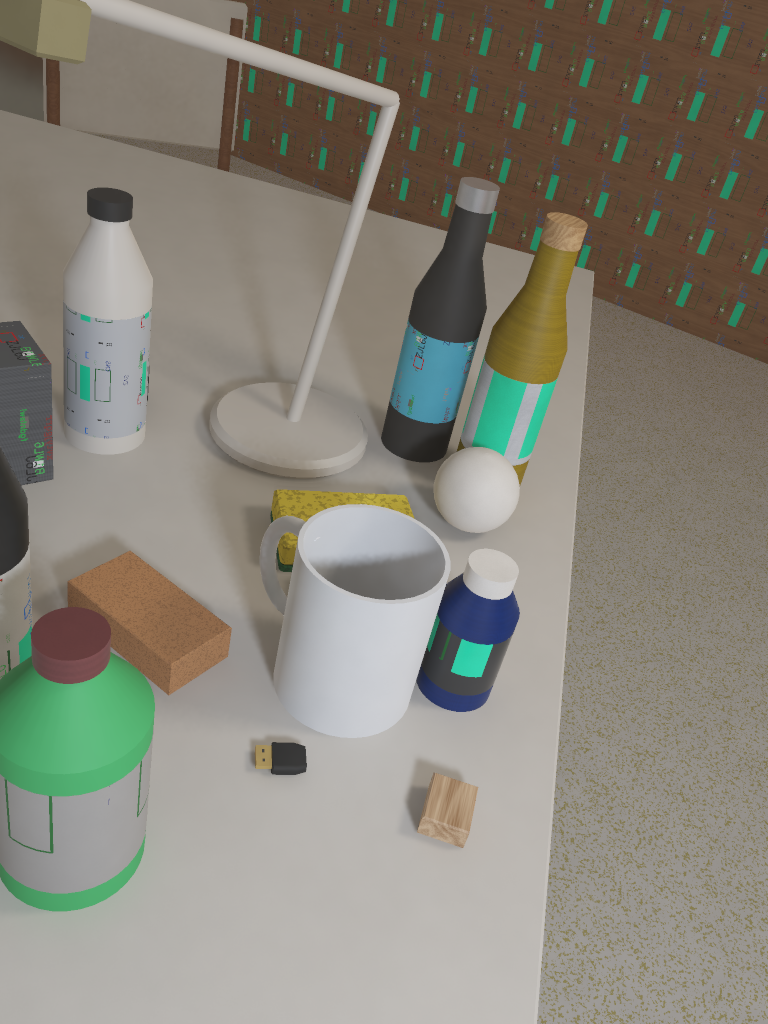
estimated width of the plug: 0.7 inches
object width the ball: 2.5 inches
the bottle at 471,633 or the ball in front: the bottle
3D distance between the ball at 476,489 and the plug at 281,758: 10.4 inches
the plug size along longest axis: 1.1 inches
